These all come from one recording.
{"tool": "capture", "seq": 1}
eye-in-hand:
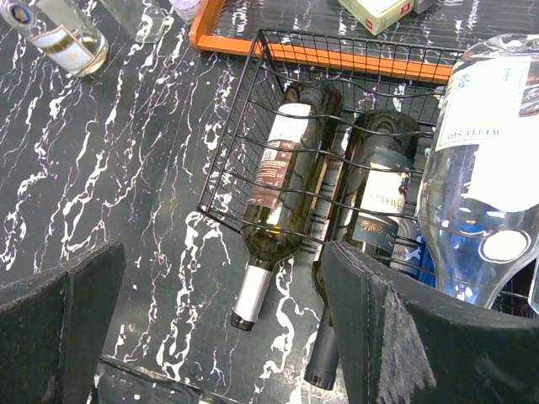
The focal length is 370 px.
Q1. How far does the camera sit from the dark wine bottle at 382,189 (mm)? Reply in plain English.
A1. The depth of the dark wine bottle at 382,189 is 372mm.

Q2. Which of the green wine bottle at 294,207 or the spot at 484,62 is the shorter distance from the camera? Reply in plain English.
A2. Weighing the green wine bottle at 294,207 against the spot at 484,62 for camera distance, the nearer is the spot at 484,62.

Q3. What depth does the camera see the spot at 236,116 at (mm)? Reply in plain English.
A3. The z-distance from the camera to the spot at 236,116 is 521mm.

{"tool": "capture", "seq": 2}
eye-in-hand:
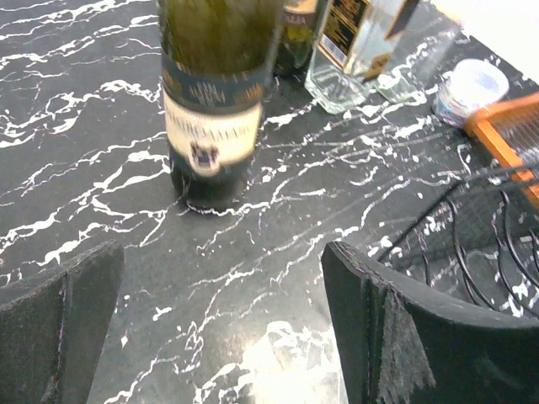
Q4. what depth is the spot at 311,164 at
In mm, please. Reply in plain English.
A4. The camera is separated from the spot at 311,164 by 391mm.

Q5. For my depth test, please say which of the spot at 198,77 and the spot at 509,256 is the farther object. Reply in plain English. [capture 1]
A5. Of the spot at 198,77 and the spot at 509,256, the more remote from the camera is the spot at 198,77.

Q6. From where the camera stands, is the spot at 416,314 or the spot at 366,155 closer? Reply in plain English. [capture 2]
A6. Of the spot at 416,314 and the spot at 366,155, nearest the camera position is the spot at 416,314.

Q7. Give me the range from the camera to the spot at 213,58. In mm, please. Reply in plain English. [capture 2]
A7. The spot at 213,58 appears at a camera distance of 206mm.

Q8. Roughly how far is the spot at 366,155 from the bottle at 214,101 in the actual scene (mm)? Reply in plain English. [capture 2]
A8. Measured point to point, the spot at 366,155 and the bottle at 214,101 are 229mm apart.

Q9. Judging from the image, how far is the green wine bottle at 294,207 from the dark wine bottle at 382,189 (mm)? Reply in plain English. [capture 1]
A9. distance from the green wine bottle at 294,207 to the dark wine bottle at 382,189 is roughly 90mm

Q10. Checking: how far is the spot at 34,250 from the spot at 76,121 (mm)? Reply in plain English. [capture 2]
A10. Taking depth into account, the spot at 34,250 and the spot at 76,121 are 147mm apart.

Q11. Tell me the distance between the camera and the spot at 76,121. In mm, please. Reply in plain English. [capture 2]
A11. The depth of the spot at 76,121 is 372mm.

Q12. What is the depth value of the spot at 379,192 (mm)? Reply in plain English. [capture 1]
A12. The depth of the spot at 379,192 is 371mm.

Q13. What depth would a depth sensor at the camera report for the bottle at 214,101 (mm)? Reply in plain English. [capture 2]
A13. The bottle at 214,101 appears at a camera distance of 229mm.

